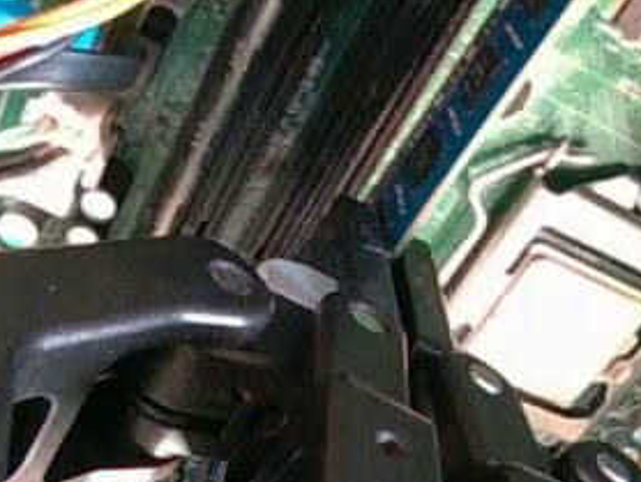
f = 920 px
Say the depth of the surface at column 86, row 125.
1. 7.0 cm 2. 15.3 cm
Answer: 2
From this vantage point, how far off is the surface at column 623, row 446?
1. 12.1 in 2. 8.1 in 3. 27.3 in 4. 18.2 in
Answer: 2
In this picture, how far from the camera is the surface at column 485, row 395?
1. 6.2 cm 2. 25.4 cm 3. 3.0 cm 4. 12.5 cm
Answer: 4
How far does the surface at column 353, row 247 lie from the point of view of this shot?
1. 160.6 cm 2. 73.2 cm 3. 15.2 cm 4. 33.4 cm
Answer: 3
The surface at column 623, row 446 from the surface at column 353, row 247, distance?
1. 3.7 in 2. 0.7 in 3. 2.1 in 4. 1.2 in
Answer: 1
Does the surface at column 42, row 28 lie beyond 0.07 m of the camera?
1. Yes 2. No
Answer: 1
